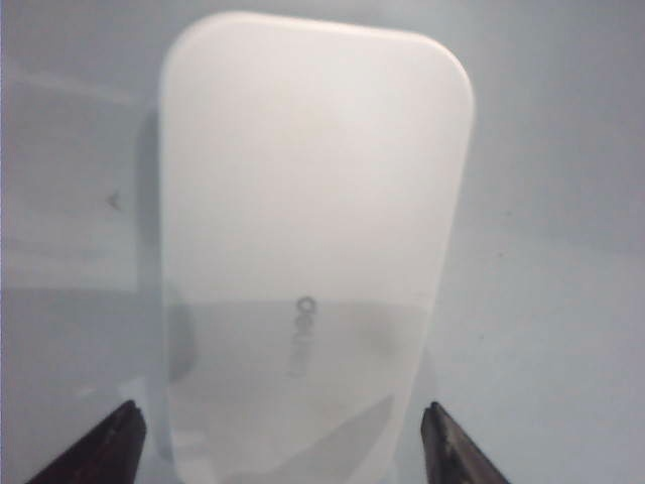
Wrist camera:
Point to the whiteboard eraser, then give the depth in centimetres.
(307, 232), 12.0 centimeters
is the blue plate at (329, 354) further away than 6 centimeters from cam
Not in frame.
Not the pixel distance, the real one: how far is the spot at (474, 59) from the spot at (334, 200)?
5.0 centimeters.
